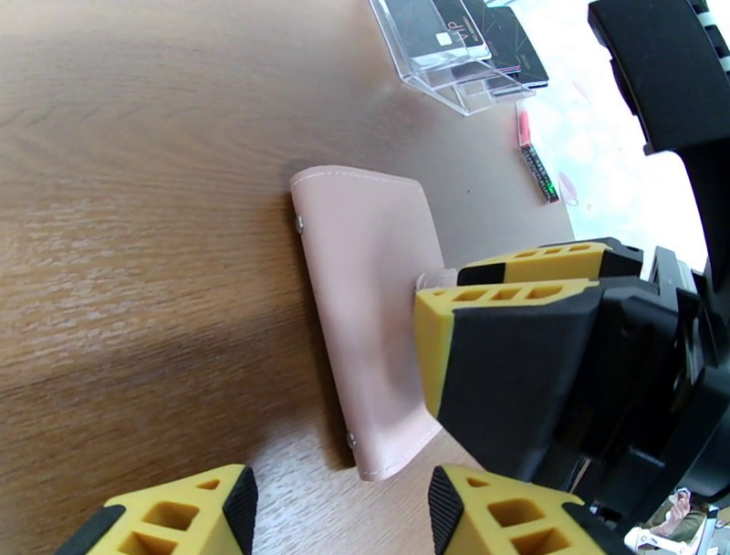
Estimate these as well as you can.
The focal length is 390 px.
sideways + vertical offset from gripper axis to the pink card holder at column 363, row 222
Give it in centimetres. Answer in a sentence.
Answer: It's 0.3 centimetres to the right and 4.2 centimetres up in the gripper's frame.
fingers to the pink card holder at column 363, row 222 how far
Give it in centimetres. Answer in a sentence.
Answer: Measured from the fingertips, the pink card holder at column 363, row 222 is 8.5 centimetres away.
